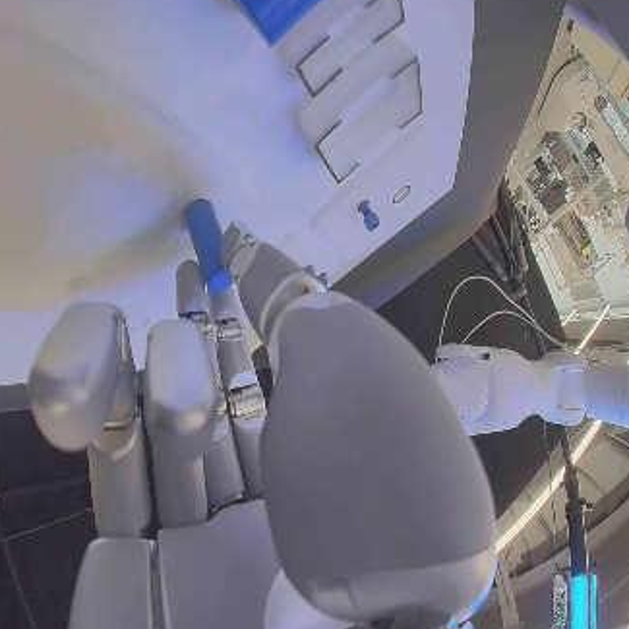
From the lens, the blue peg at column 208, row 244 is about 12.4 cm away.
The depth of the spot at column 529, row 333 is 59.5 cm.
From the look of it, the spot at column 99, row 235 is 10.9 cm from the camera.
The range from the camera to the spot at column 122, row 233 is 11.9 cm.
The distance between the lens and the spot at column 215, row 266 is 12.2 cm.
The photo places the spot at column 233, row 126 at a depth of 11.4 cm.
